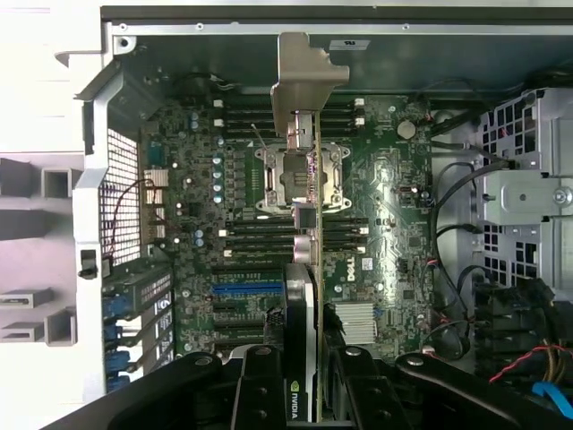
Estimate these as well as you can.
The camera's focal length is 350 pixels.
Which is at less depth: the motherboard at 394,243 or the spot at 208,379?

The spot at 208,379.

In the actual world, the spot at 208,379 is how far from the motherboard at 394,243 (cm)?

About 32.6 cm.

Is it more than 6 cm from the camera to the gpu at 302,323?

Yes.

is the spot at 146,372 more distant from the lens than the spot at 140,257

No.

Find which of the spot at 539,284 and the spot at 252,280 lies farther from the camera.

The spot at 252,280.

Check whether the distance from the camera to the spot at 391,331 is below 20 cm.

No.

Work out how far the spot at 50,338 is from the camera's viewpoint. Use cm.

About 35.2 cm.

Compute the norm of the vector from the gpu at 302,323 to the spot at 140,257. Use cm.

About 25.3 cm.

